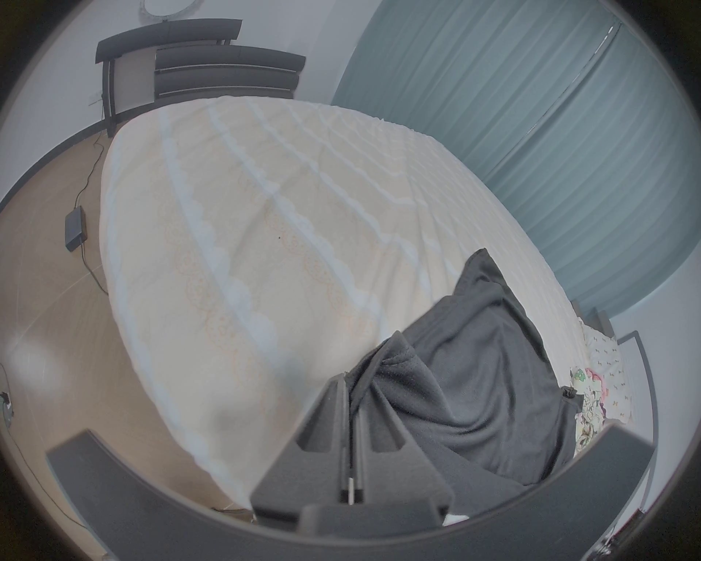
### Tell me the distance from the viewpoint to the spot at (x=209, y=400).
7.8 centimetres

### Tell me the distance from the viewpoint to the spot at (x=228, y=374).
8.9 centimetres

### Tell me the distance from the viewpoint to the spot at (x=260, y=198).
15.5 centimetres

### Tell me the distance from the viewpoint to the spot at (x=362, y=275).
16.0 centimetres

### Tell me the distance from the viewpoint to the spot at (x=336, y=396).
7.2 centimetres

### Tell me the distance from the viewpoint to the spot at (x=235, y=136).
18.9 centimetres

